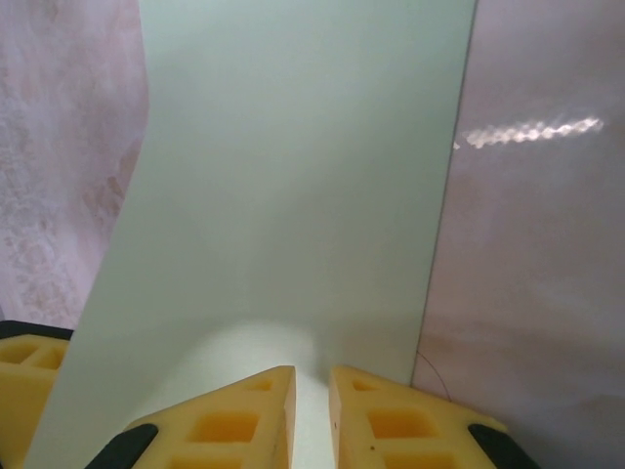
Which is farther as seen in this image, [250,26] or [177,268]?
[177,268]

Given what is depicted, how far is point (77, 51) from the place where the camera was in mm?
141

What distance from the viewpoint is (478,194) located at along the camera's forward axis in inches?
2.34

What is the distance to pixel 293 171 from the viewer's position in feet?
0.277

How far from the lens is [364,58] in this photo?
0.066m

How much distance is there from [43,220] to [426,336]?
0.250 m

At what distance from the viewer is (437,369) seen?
0.072m

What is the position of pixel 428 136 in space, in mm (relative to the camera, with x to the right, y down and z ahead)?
(19, -17, 62)

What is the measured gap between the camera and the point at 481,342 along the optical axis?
0.065 metres

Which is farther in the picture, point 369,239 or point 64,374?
point 64,374

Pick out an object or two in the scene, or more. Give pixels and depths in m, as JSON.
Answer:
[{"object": "sheet", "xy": [293, 196], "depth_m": 0.086}]

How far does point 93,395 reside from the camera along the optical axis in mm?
110

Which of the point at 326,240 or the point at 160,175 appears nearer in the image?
the point at 326,240

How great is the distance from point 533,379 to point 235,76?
0.278 feet

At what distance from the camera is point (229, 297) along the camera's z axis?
0.374ft

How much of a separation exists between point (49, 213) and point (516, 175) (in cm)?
24.9

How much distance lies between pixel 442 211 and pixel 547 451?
43mm

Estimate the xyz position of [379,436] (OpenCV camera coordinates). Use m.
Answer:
(0.013, 0.037, 0.072)
